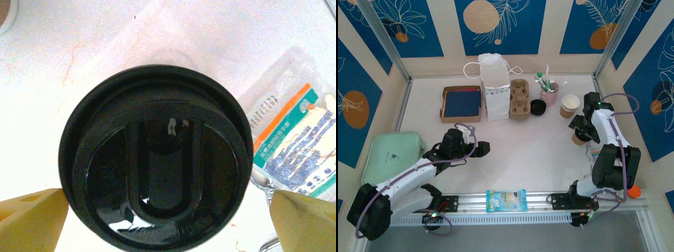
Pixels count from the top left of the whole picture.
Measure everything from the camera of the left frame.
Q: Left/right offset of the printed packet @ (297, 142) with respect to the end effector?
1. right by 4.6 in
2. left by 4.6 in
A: 1
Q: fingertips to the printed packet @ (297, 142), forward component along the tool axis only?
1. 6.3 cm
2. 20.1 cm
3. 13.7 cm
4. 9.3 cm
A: 4
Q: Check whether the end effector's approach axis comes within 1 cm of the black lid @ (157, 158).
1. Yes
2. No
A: 2
